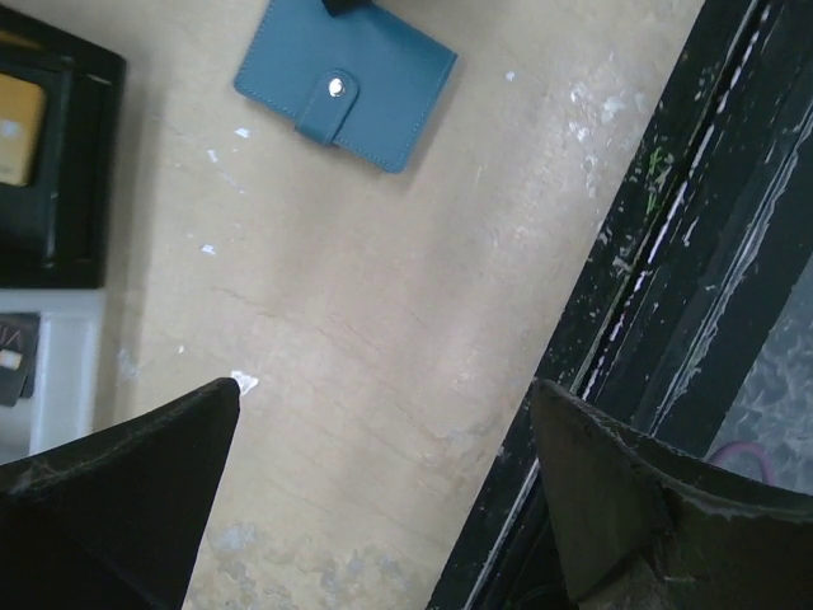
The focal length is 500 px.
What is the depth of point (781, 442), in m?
0.37
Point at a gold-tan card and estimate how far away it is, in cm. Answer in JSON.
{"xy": [20, 95], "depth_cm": 25.8}
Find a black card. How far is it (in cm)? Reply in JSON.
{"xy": [18, 327], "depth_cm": 28.0}
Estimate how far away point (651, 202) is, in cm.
33.2
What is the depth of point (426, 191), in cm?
30.8
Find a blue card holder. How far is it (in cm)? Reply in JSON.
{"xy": [357, 76], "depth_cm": 27.2}
